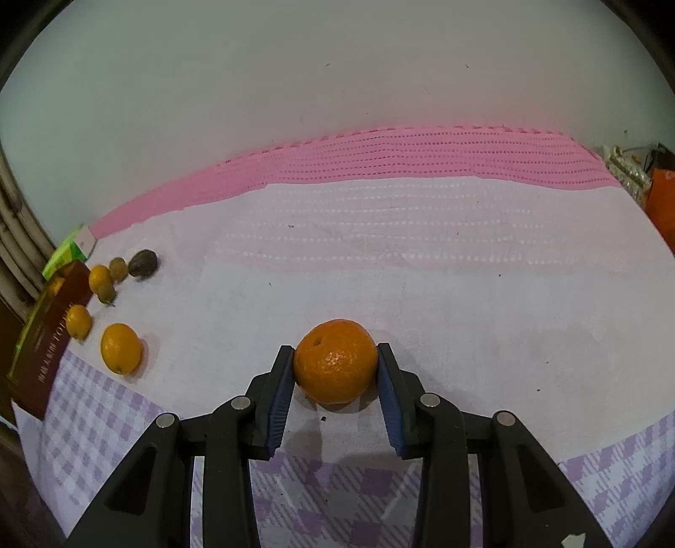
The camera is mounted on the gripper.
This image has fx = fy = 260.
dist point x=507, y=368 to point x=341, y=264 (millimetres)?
120
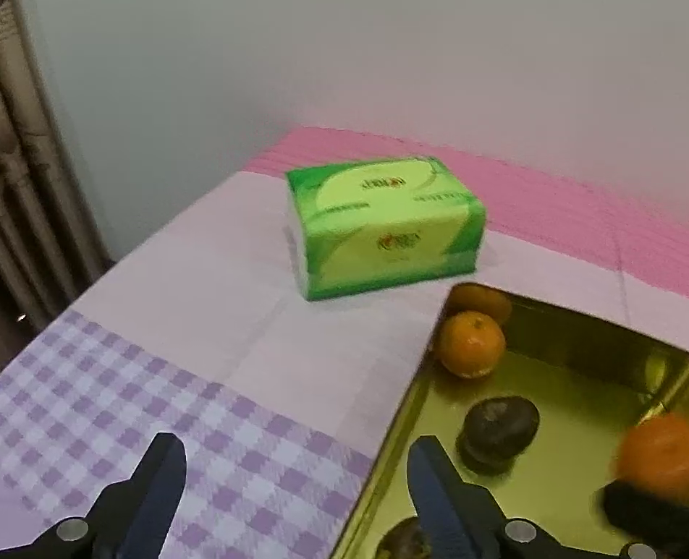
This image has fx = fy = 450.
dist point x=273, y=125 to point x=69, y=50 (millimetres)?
493
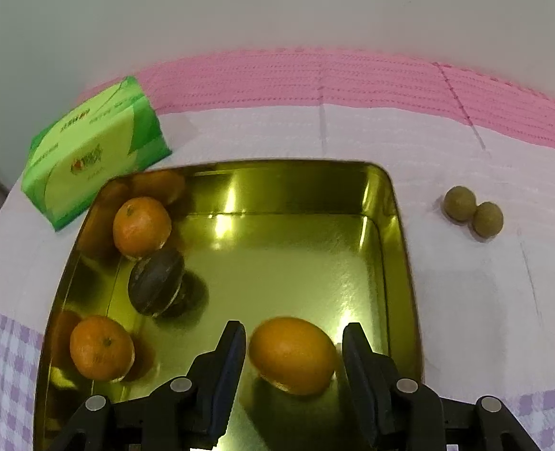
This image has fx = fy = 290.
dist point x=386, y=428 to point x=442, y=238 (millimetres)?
145
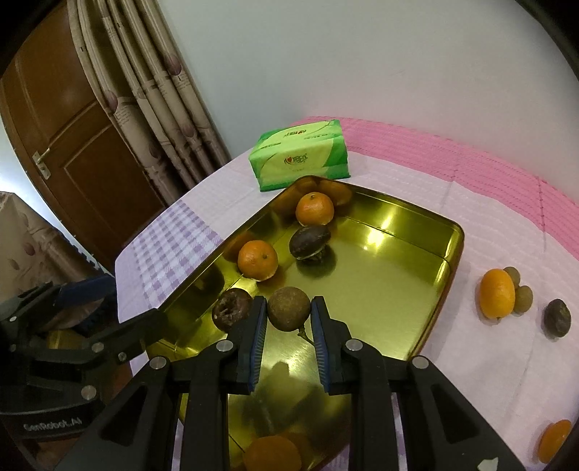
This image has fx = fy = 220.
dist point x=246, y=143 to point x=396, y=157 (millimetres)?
750
